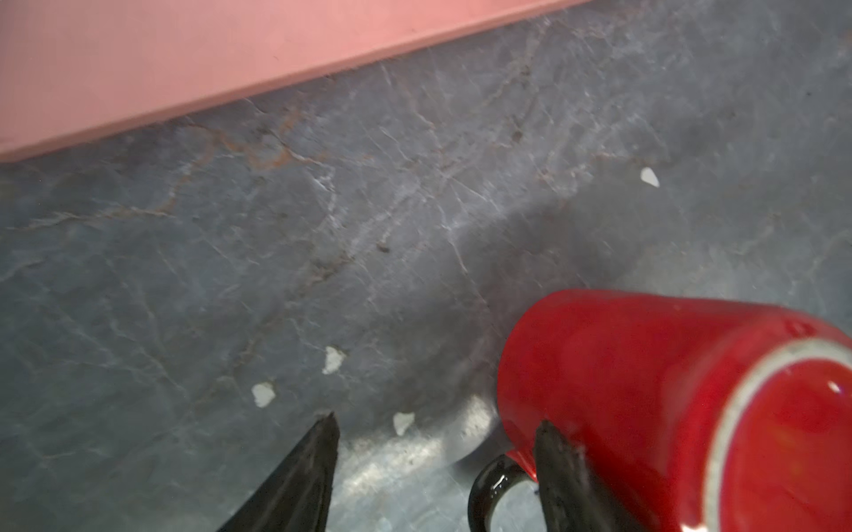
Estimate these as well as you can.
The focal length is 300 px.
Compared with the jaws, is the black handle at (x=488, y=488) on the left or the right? Right!
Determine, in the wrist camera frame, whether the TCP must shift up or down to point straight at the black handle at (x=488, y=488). Down, in its own frame.
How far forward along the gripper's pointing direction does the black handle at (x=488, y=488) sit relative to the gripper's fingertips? Looks like 0.013 meters.
